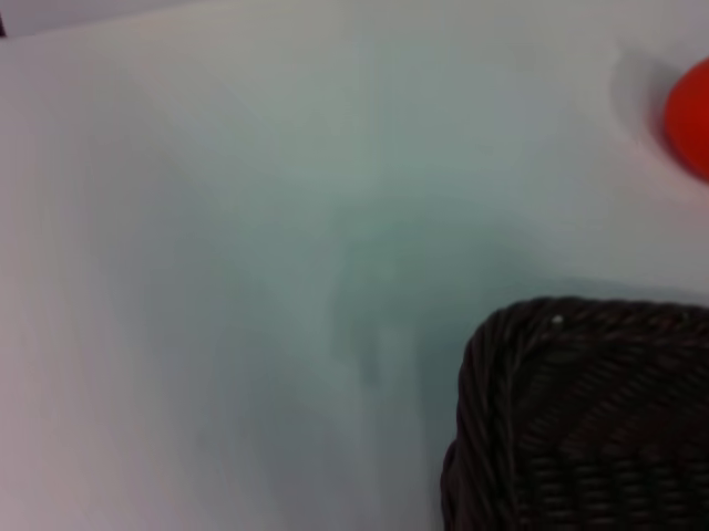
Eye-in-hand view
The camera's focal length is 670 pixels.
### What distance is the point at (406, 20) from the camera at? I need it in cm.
About 40.7 cm

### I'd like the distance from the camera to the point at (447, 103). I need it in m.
About 0.384 m

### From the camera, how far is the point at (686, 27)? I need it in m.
About 0.463 m

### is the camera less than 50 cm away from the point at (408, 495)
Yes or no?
Yes

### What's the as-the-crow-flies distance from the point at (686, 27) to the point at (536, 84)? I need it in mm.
About 142 mm

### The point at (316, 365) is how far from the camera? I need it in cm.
About 29.8 cm

